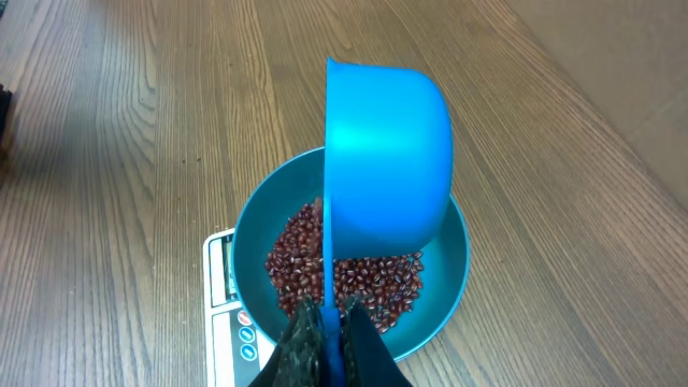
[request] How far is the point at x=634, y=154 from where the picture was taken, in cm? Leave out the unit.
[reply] 38.7
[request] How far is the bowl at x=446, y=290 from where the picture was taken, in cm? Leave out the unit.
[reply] 24.5
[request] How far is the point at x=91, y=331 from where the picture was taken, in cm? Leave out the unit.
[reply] 32.7
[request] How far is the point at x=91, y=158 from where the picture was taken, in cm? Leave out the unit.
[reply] 43.4
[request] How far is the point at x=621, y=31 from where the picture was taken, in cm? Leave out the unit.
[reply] 37.9
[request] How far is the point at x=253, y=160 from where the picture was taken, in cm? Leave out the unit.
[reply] 41.5
